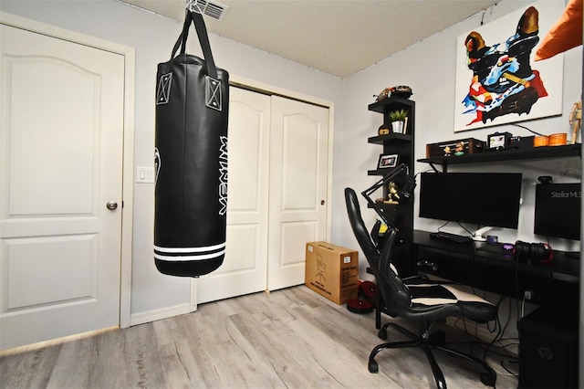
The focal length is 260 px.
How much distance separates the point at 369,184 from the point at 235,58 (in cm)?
192

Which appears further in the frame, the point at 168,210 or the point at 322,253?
the point at 322,253

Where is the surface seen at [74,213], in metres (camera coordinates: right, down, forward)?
(-1.58, 0.14, 1.89)

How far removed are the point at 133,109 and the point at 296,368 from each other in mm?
2208

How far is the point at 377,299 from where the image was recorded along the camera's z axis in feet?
7.07

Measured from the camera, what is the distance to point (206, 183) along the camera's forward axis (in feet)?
3.65

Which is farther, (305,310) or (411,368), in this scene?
(305,310)

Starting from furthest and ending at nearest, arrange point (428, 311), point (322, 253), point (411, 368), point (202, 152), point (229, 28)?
point (322, 253) → point (229, 28) → point (411, 368) → point (428, 311) → point (202, 152)

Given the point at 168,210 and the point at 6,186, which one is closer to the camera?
the point at 168,210

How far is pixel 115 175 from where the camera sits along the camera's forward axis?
6.58ft

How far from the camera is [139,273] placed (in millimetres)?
2111

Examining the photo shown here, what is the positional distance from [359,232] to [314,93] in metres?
2.20

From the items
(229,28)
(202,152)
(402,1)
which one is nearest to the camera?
(202,152)

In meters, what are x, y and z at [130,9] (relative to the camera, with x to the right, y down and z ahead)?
(-1.28, -1.46, 2.05)

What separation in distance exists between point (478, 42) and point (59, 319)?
3.76 metres

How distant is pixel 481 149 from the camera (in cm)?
188

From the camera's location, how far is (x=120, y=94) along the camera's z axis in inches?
79.0

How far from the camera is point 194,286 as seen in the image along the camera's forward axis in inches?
92.2

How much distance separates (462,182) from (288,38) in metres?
1.99

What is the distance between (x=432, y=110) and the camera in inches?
93.2

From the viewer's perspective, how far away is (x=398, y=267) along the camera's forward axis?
81.5 inches

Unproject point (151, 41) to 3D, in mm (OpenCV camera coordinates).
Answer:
(-1150, -1255, 2137)

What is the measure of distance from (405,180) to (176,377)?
2325 millimetres
